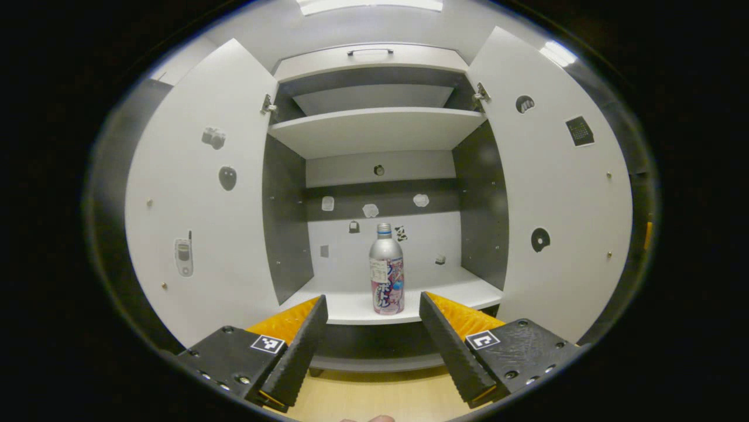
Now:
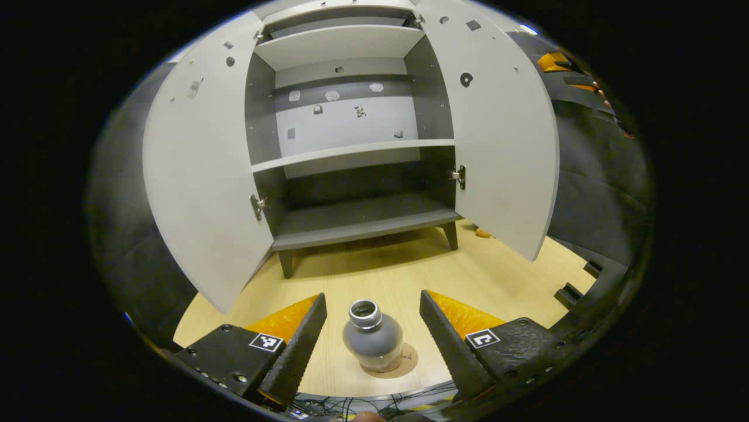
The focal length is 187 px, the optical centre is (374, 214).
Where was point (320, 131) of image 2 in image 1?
[356, 252]
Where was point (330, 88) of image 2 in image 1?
[369, 200]
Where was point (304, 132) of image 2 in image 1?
[338, 252]
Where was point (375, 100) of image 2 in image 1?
[418, 218]
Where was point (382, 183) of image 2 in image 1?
hidden
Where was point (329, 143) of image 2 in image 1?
[365, 266]
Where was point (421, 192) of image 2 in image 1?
hidden
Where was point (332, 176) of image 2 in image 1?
hidden
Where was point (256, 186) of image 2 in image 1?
hidden
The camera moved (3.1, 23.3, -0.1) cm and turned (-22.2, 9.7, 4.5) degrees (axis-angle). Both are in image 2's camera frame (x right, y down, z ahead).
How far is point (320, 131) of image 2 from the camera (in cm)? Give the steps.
Match in image 1: (356, 252)
Lens distortion: too large to triangulate
Depth: about 54.7 cm
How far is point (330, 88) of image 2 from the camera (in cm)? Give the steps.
Match in image 1: (369, 200)
Lens distortion: too large to triangulate
Depth: about 48.9 cm
